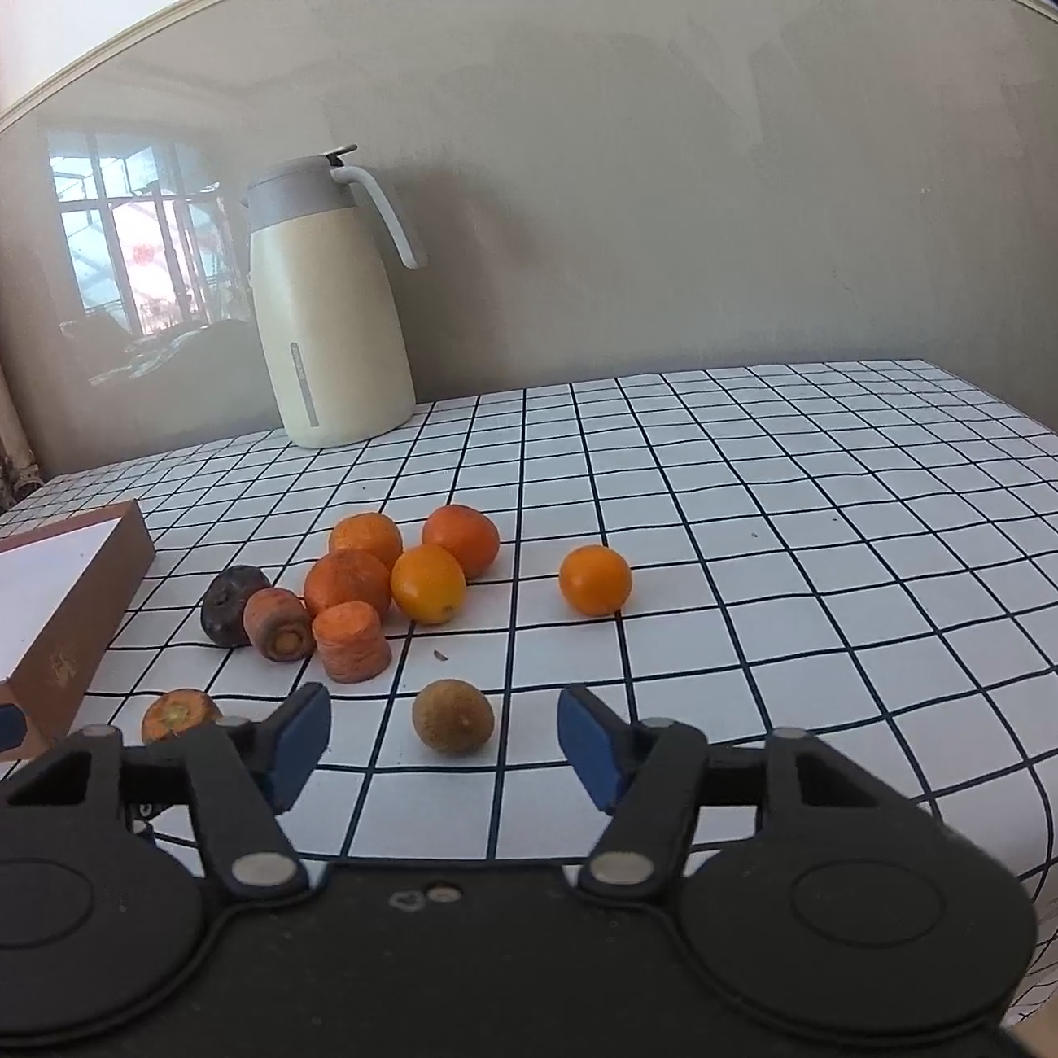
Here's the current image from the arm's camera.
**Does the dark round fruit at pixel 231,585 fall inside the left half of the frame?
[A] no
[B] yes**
B

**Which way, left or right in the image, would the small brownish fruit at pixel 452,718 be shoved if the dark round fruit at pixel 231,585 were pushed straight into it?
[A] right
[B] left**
A

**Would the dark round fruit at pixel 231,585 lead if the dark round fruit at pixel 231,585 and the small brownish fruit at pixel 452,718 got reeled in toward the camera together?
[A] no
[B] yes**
A

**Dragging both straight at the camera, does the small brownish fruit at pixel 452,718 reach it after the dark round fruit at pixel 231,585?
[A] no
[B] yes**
A

